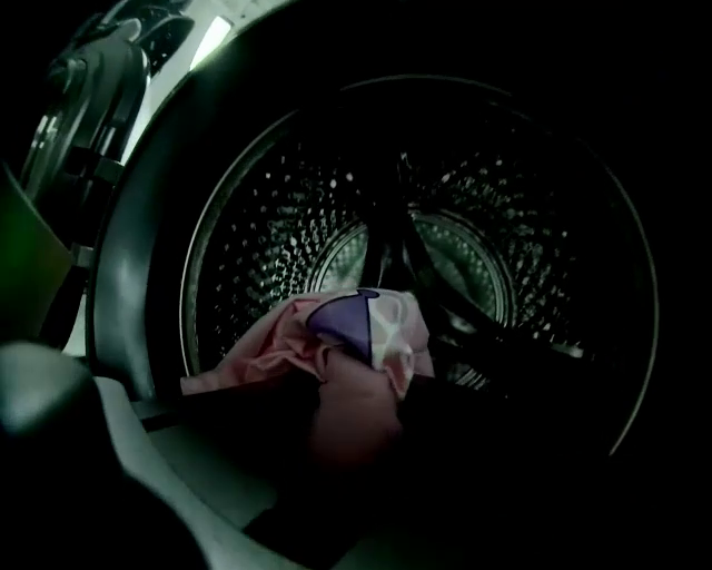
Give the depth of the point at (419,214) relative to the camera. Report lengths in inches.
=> 15.8
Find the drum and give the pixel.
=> (467,224)
